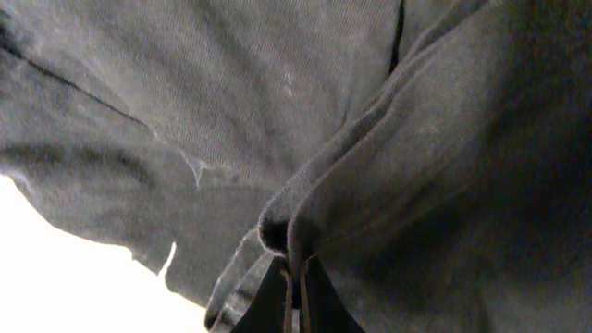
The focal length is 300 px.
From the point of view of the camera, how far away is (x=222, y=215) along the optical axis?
0.375 ft

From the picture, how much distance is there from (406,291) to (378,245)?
0.86 inches

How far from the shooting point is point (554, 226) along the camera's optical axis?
101 millimetres

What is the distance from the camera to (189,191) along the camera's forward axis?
11.4 centimetres

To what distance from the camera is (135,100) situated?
0.093m

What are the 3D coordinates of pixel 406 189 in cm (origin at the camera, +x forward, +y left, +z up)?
(9.9, -3.8, -0.8)

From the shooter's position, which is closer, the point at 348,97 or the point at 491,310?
the point at 348,97

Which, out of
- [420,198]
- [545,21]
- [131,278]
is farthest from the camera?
[131,278]

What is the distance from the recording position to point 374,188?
0.323 ft

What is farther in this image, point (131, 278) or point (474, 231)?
point (131, 278)

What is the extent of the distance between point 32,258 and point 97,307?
0.038 meters

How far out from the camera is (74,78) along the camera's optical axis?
0.351 feet

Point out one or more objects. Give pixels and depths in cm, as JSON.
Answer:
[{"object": "cloth", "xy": [305, 227], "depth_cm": 9.9}]

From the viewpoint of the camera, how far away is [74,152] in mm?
111

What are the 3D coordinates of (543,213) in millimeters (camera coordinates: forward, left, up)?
(101, -85, -16)

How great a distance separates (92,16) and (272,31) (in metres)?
0.050

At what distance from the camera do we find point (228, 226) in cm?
11.5

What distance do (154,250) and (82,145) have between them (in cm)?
4.8
